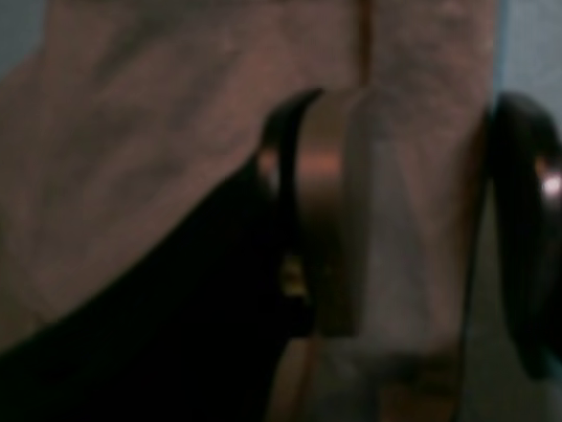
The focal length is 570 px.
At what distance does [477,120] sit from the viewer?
10.0cm

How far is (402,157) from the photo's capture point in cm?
10.7

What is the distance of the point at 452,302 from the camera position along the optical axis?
106mm

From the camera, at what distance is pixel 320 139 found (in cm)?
8.6

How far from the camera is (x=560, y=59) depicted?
0.307 feet

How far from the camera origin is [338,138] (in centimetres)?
8.6

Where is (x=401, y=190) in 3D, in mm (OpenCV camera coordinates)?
(23, -4, 107)

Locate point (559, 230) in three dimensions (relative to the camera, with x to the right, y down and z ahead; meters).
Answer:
(0.039, 0.003, 0.075)

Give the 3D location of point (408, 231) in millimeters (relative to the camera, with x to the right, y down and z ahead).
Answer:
(24, 4, 108)

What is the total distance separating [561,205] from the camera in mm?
76

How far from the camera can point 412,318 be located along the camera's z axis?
0.358ft

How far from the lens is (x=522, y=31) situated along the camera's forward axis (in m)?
0.097
